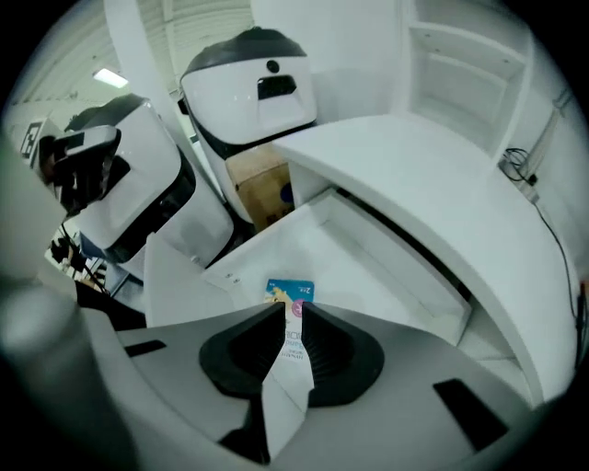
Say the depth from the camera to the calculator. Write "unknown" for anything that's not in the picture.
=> unknown
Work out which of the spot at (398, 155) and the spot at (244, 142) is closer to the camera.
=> The spot at (398, 155)
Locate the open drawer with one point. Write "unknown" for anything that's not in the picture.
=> (350, 258)
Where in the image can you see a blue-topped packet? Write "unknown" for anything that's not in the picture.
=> (293, 354)
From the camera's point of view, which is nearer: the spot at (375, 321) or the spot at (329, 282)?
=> The spot at (375, 321)
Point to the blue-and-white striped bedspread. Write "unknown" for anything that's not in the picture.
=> unknown
